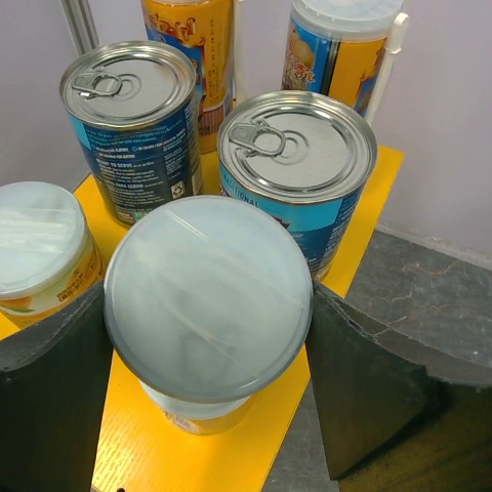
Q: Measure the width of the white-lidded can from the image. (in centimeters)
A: 6.7 cm
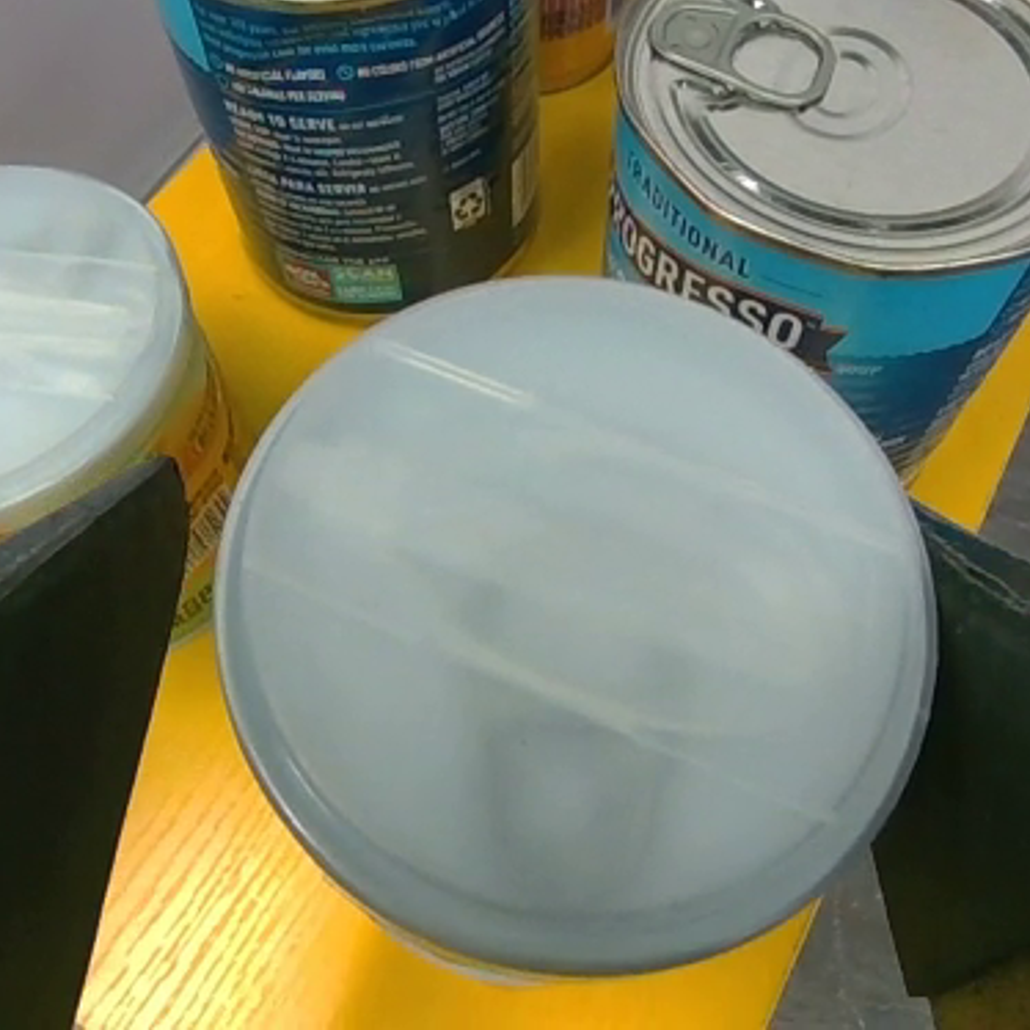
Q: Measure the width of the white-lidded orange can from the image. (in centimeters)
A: 6.6 cm
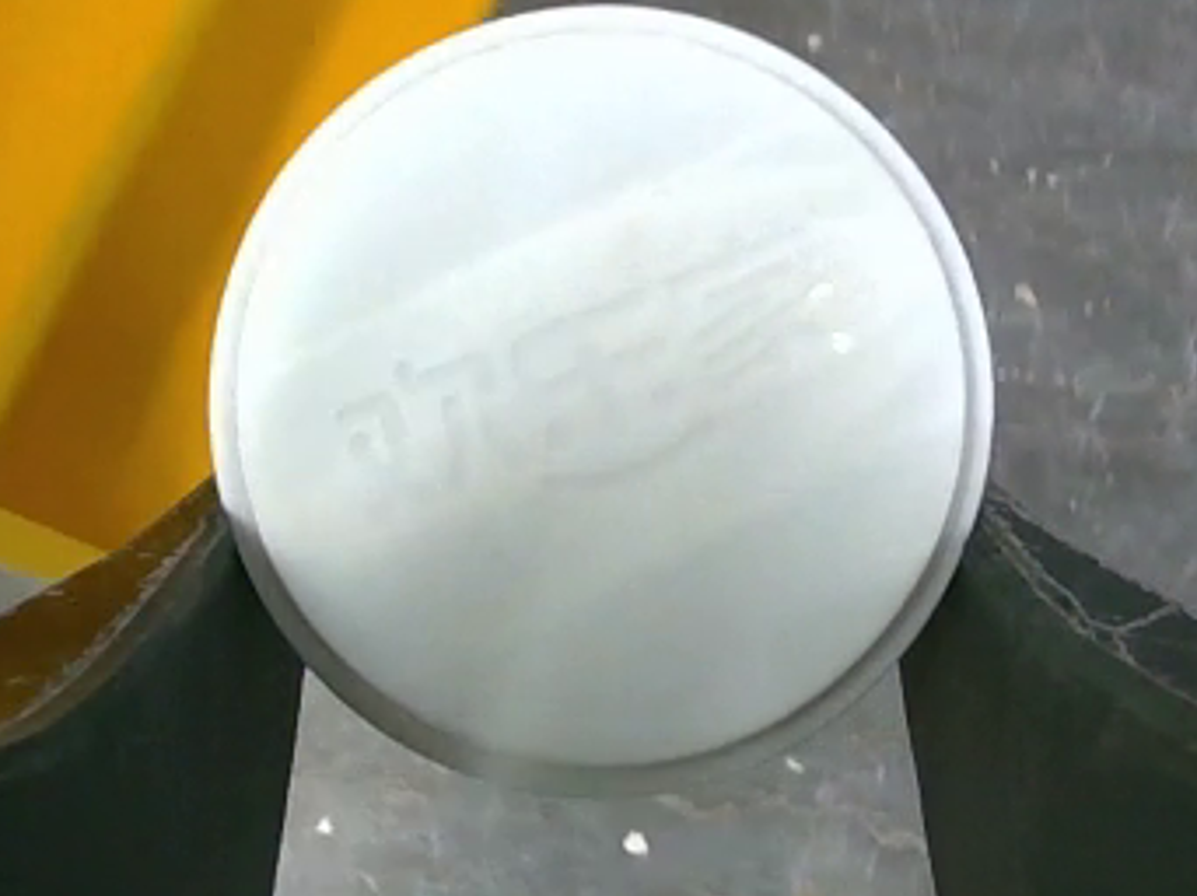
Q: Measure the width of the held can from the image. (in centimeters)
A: 6.4 cm
